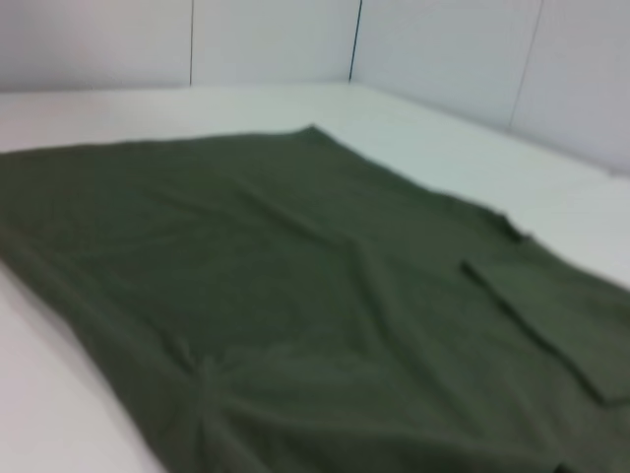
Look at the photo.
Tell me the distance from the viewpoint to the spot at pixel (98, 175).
Approx. 0.625 metres
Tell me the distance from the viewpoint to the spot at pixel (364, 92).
Approx. 1.201 metres
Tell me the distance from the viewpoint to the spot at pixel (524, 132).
Approx. 1.020 metres
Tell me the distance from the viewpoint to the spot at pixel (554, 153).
Approx. 0.971 metres
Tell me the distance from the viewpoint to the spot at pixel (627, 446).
Approx. 0.353 metres
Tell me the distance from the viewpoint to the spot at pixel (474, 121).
Approx. 1.087 metres
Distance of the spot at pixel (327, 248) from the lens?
Approx. 0.538 metres
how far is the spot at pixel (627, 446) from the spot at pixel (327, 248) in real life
Approx. 0.276 metres
